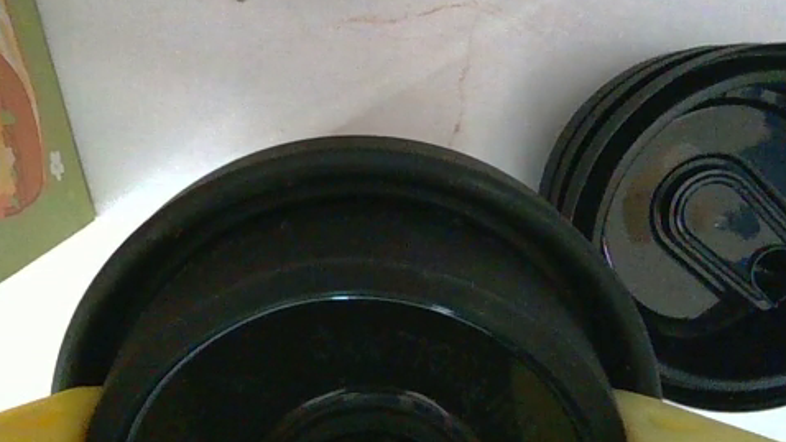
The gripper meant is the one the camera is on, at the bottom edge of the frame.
The end effector points straight at the upright takeout coffee at (356, 294) after shifting 0 centimetres right and 3 centimetres up.
